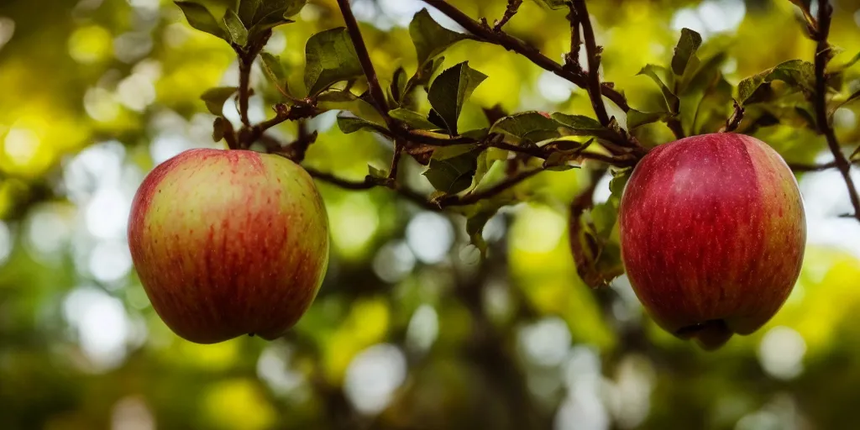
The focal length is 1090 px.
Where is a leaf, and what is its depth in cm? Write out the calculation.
Pixel: (453, 92)
Endpoints: (441, 117), (468, 62)
Size in pixels = sqrt((468 - 441)^2 + (117 - 62)^2) = 61 px
Actual size ≈ 2.3 cm
Depth = focal length * actual size / size in pixels = 1090 * 2.3 / 61 = 41.1 cm
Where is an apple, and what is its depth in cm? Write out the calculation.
Pixel: (711, 235)
Endpoints: (708, 348), (716, 133)
Size in pixels = sqrt((716 - 708)^2 + (348 - 133)^2) = 215 px
Actual size ≈ 8.3 cm
Depth = focal length * actual size / size in pixels = 1090 * 8.3 / 215 = 42.1 cm
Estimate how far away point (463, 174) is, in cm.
42.3
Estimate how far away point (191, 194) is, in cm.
43.3
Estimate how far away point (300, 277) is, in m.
0.448
